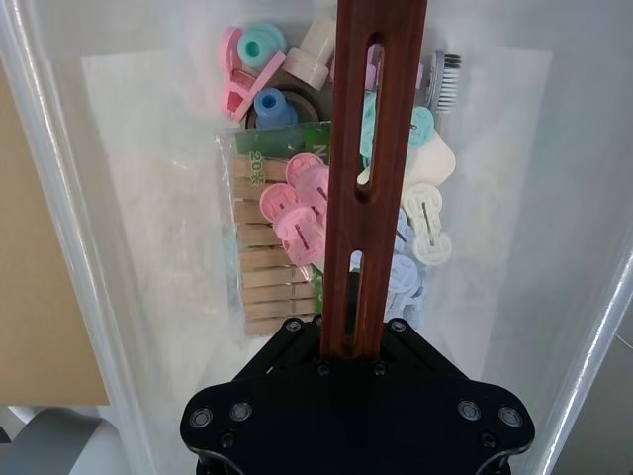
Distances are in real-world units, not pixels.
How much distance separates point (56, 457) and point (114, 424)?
71 millimetres

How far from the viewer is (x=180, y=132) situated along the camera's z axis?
260mm

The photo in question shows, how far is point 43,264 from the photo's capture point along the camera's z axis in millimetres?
361

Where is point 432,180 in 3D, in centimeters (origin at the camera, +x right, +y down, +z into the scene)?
(7.9, -3.8, 25.7)

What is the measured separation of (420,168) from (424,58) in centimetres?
6.7

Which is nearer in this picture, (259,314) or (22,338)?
(259,314)

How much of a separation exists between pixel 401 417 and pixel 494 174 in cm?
21.5

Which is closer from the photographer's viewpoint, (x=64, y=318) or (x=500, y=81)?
(x=500, y=81)

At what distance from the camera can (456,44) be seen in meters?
0.234

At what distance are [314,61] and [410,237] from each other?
12.5cm

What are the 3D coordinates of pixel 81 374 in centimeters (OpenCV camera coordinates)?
(-25.6, 15.0, 42.3)

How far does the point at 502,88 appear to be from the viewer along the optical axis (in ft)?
0.801

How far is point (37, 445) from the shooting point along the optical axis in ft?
1.519

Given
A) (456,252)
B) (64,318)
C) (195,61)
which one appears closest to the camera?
(195,61)

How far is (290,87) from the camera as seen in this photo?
242 millimetres

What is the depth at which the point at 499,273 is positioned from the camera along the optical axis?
312mm

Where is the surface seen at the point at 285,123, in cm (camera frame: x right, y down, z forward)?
(-1.8, -7.1, 23.9)

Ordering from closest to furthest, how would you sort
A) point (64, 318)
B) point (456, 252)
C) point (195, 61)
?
point (195, 61) < point (456, 252) < point (64, 318)

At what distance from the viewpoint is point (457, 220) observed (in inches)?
11.32

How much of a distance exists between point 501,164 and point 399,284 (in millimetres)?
110

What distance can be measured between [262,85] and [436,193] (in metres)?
0.129

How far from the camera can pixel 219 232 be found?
296mm
